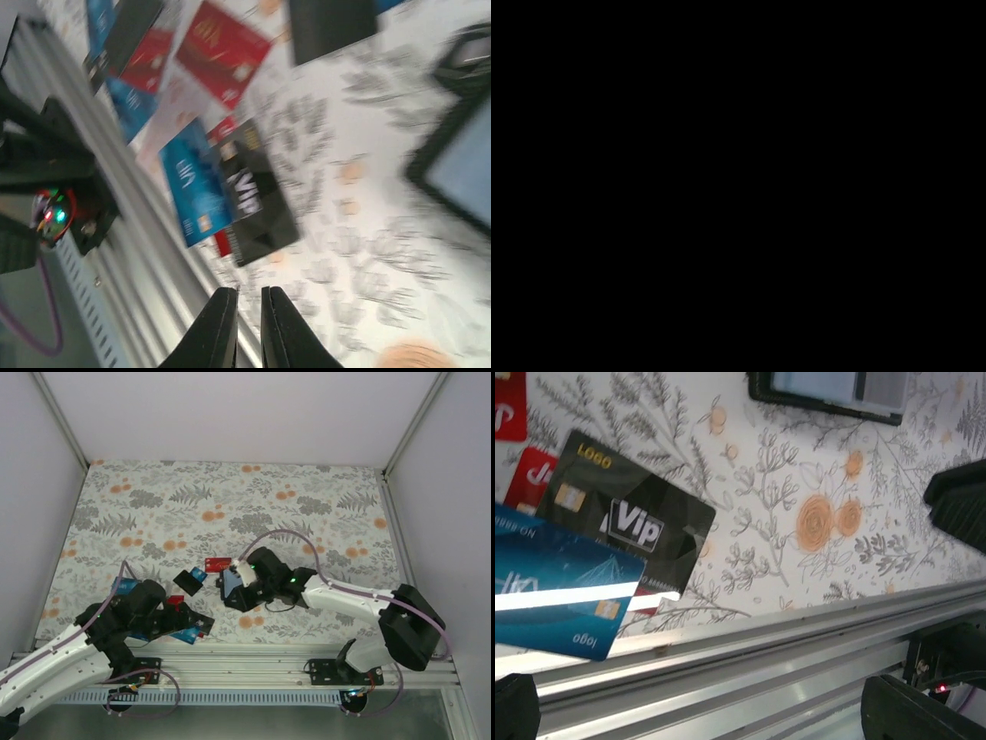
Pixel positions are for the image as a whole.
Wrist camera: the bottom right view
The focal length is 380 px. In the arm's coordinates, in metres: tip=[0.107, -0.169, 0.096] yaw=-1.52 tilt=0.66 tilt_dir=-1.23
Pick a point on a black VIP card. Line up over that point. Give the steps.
Black VIP card: pixel (624, 520)
Where the gripper would land: (578, 593)
Offset right in the picture ≈ 0.025 m
Offset up in the picture ≈ 0.031 m
Picture right, in the arm's axes = (cos(yaw), sin(yaw)) = (cos(-1.52), sin(-1.52)) = (0.051, -0.999)
Picture up, in the arm's axes = (-sin(yaw), cos(yaw)) = (0.999, 0.051)
Move = offset right × picture right + offset up × picture up = 0.025 × (0.051, -0.999) + 0.031 × (0.999, 0.051) = (0.032, -0.023) m
Goal = tip + move = (0.107, -0.169) + (0.032, -0.023) = (0.139, -0.192) m
Distance to move = √(0.032² + (-0.023)²) = 0.039 m
Lined up already (within 0.02 m)? 0.039 ≥ 0.02, so no
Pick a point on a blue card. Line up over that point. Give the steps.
Blue card: pixel (520, 576)
Where the gripper would land: (578, 593)
Offset right in the picture ≈ -0.022 m
Offset up in the picture ≈ 0.013 m
Picture right, in the arm's axes = (cos(yaw), sin(yaw)) = (cos(-1.52), sin(-1.52)) = (0.051, -0.999)
Picture up, in the arm's axes = (-sin(yaw), cos(yaw)) = (0.999, 0.051)
Move = offset right × picture right + offset up × picture up = -0.022 × (0.051, -0.999) + 0.013 × (0.999, 0.051) = (0.012, 0.023) m
Goal = tip + move = (0.107, -0.169) + (0.012, 0.023) = (0.119, -0.146) m
Distance to move = √(0.012² + 0.023²) = 0.026 m
Lined up already (within 0.02 m)? 0.026 ≥ 0.02, so no
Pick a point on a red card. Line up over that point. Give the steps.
Red card: pixel (527, 472)
Where the gripper would land: (578, 593)
Offset right in the picture ≈ -0.015 m
Offset up in the picture ≈ 0.054 m
Picture right, in the arm's axes = (cos(yaw), sin(yaw)) = (cos(-1.52), sin(-1.52)) = (0.051, -0.999)
Picture up, in the arm's axes = (-sin(yaw), cos(yaw)) = (0.999, 0.051)
Move = offset right × picture right + offset up × picture up = -0.015 × (0.051, -0.999) + 0.054 × (0.999, 0.051) = (0.053, 0.018) m
Goal = tip + move = (0.107, -0.169) + (0.053, 0.018) = (0.160, -0.151) m
Distance to move = √(0.053² + 0.018²) = 0.056 m
Lined up already (within 0.02 m)? 0.056 ≥ 0.02, so no
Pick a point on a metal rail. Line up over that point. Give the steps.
Metal rail: pixel (741, 671)
Where the gripper would land: (578, 593)
Offset right in the picture ≈ 0.100 m
Offset up in the picture ≈ -0.076 m
Picture right, in the arm's axes = (cos(yaw), sin(yaw)) = (cos(-1.52), sin(-1.52)) = (0.051, -0.999)
Picture up, in the arm's axes = (-sin(yaw), cos(yaw)) = (0.999, 0.051)
Move = offset right × picture right + offset up × picture up = 0.100 × (0.051, -0.999) + (-0.076) × (0.999, 0.051) = (-0.071, -0.104) m
Goal = tip + move = (0.107, -0.169) + (-0.071, -0.104) = (0.036, -0.273) m
Distance to move = √((-0.071)² + (-0.104)²) = 0.126 m
Lined up already (within 0.02 m)? 0.126 ≥ 0.02, so no
